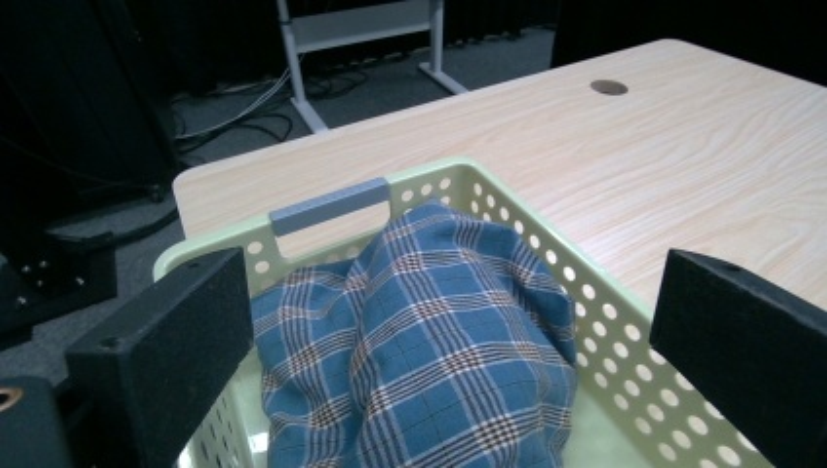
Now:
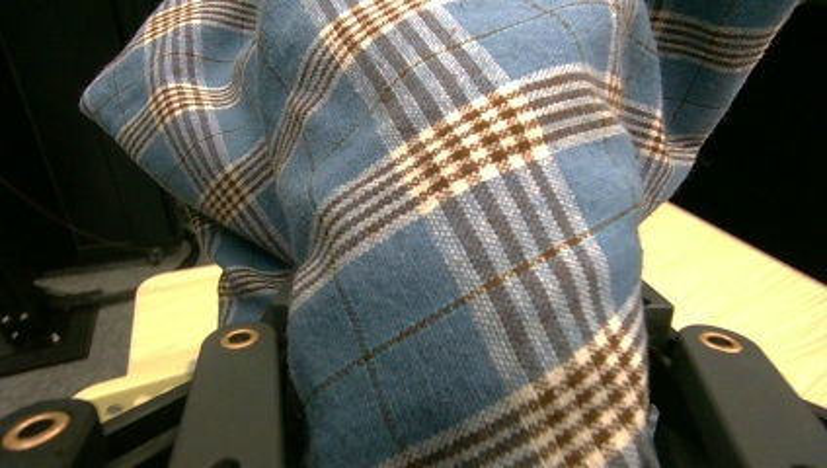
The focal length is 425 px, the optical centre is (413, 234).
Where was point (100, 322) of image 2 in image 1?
[119, 263]
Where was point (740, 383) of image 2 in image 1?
out of view
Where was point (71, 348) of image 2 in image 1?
[98, 289]
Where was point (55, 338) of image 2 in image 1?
[80, 281]
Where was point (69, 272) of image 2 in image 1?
[74, 218]
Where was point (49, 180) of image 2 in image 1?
[29, 121]
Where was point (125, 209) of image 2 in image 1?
[116, 146]
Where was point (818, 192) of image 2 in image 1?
out of view
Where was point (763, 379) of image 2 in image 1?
out of view
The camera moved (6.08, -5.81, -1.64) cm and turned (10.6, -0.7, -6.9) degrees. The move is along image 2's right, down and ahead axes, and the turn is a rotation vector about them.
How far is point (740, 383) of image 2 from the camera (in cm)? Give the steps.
Match in image 1: out of view, so can't triangulate
Depth ≈ 6.6 cm
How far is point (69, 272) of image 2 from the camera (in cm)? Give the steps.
Match in image 1: (74, 218)
Lens distortion: small
Corrected for the turn = (74, 218) rotated by (-10.6, 0.7, 6.9) degrees = (82, 256)
Disparity in y = 256 - 272 = -16 px
Pixels from centre = 256 - 234 = 22 px
Depth = (focal length · move down - pixels from centre · move ahead) / disparity = (425 · (-5.81) - 22 · (-1.64)) / (-16) = (-2469.25 - (-36.08)) / (-16) = -2433.17 / (-16) = 152.1 cm
